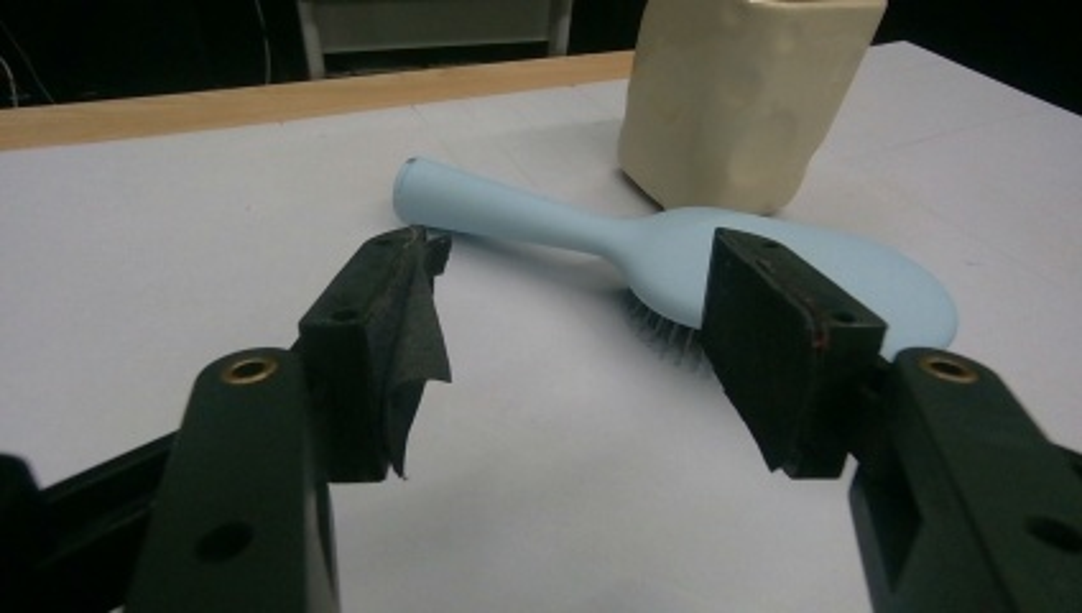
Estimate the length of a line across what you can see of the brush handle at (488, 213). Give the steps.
True size ≈ 9.9 cm
Endpoints: (395, 183), (609, 252)
Size in pixels = √((609 − 395)² + (252 − 183)²) = 225 px
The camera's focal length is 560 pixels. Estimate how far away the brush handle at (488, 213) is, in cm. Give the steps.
Distance from the camera = focal length × true size ÷ size in pixels = 560 × 9.9 ÷ 225 = 24.6 cm
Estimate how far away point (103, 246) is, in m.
0.23
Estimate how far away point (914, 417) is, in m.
0.07
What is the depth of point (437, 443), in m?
0.18
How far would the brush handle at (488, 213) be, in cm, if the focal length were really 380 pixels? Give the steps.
Distance from the camera = focal length × true size ÷ size in pixels = 380 × 9.9 ÷ 225 = 16.7 cm
